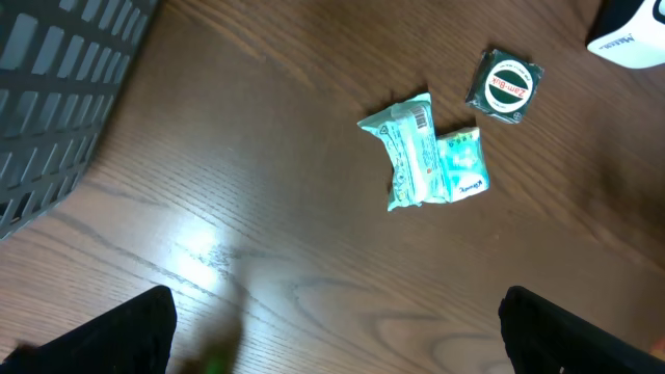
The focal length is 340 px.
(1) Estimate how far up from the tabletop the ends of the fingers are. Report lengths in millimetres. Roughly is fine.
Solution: About 283 millimetres
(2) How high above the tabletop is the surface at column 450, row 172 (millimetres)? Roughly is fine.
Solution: About 30 millimetres
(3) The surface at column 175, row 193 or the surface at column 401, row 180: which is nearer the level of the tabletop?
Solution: The surface at column 175, row 193
